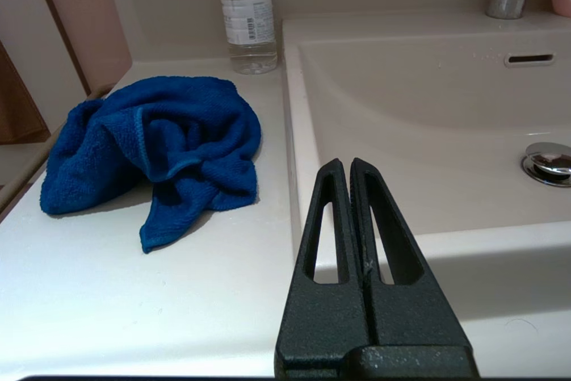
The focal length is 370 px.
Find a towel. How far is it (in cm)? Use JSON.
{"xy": [155, 149], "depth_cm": 24.9}
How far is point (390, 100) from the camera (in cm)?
46.2
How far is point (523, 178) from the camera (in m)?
0.418
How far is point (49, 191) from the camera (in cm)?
25.3
